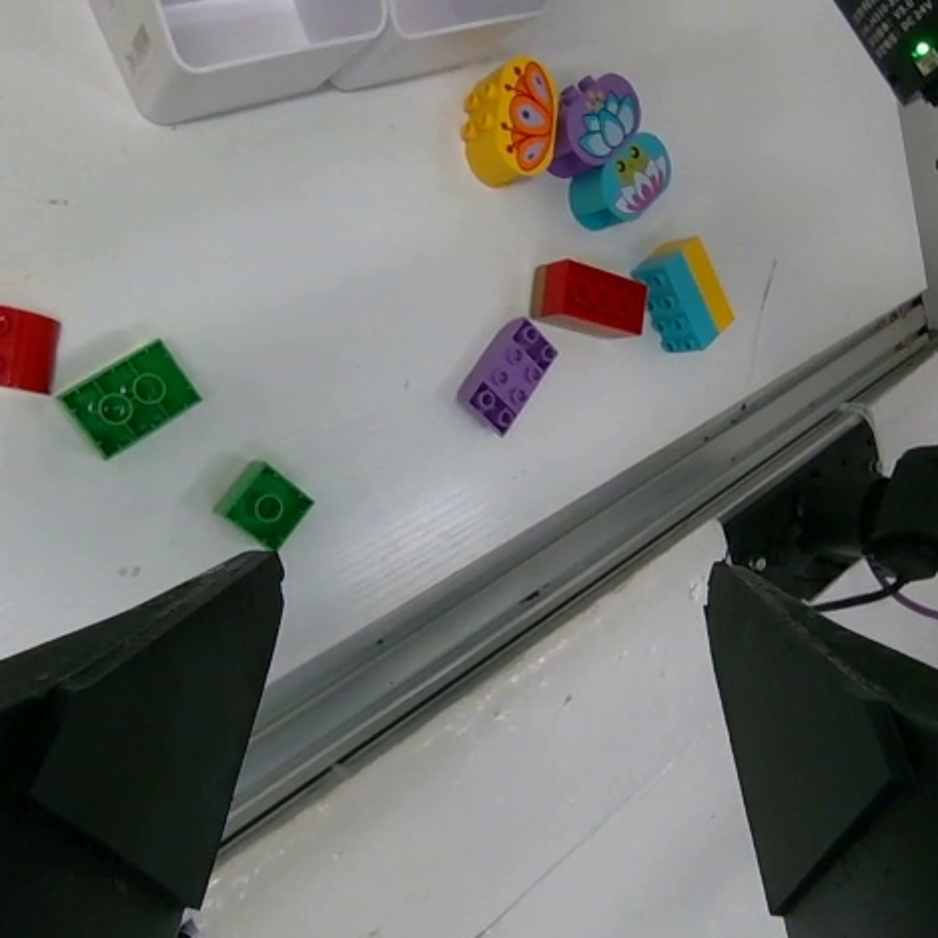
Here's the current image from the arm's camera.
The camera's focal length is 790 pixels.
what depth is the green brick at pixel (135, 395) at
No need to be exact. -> 13 in
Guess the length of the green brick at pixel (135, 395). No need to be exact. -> 2 in
